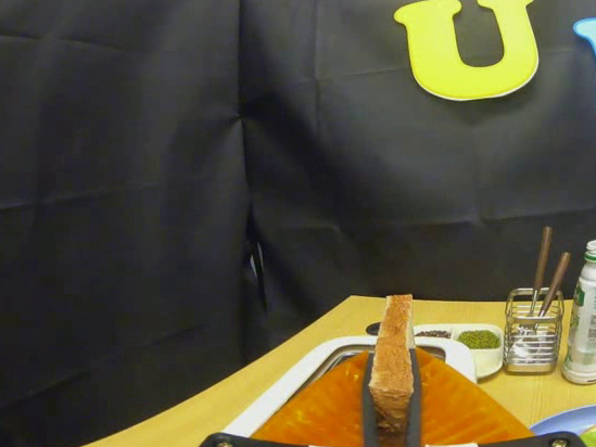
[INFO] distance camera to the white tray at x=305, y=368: 219 millimetres
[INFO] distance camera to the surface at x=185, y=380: 710 millimetres
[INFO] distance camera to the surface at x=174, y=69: 682 millimetres
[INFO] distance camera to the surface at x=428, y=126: 632 millimetres
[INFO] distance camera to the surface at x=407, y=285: 709 millimetres
